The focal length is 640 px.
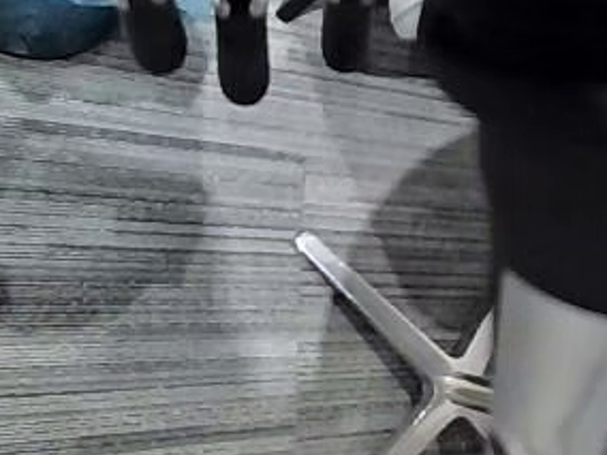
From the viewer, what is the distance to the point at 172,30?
0.15 m

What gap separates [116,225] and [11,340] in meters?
0.13

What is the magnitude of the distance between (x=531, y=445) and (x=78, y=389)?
1.802ft

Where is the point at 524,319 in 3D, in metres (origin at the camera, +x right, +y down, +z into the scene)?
(0.023, 0.010, 0.068)

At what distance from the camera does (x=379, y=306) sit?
0.66 m

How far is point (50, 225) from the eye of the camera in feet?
1.83

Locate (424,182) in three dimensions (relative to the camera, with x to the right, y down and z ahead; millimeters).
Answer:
(139, -53, 739)

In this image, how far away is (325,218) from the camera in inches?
26.78

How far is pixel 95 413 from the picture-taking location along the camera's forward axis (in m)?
0.57

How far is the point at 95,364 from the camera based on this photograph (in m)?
0.57

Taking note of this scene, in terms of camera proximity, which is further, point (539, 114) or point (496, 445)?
point (496, 445)

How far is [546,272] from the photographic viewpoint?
0.06 metres

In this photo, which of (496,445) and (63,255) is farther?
(63,255)

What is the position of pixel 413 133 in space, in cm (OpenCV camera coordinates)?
(12.7, -11.0, 73.7)

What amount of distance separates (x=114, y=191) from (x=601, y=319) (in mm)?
559

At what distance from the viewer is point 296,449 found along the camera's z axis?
65.3 centimetres

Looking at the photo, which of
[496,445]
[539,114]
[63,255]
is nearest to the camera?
[539,114]

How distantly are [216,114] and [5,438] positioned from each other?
1.117 ft

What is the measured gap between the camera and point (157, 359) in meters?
0.59

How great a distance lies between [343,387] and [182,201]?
0.842 feet

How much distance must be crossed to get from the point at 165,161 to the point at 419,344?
0.32 meters

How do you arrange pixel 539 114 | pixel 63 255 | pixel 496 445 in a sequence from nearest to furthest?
pixel 539 114 < pixel 496 445 < pixel 63 255

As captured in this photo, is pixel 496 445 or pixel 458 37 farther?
pixel 496 445
